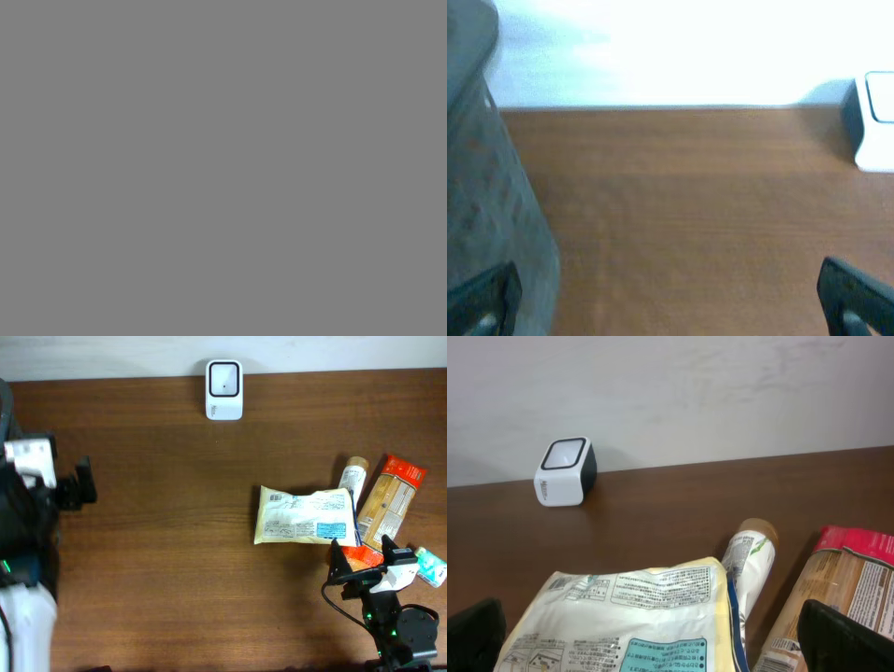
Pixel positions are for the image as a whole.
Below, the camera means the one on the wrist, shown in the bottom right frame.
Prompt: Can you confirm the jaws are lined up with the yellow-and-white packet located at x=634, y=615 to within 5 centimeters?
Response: No

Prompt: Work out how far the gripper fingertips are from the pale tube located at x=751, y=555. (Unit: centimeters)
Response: 21.7 centimeters

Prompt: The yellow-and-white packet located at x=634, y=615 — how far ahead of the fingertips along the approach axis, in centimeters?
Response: 11.4 centimeters

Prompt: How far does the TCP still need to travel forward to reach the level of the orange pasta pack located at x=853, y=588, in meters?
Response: 0.136 meters

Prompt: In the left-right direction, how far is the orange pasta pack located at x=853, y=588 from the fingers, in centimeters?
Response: 17.6 centimeters right

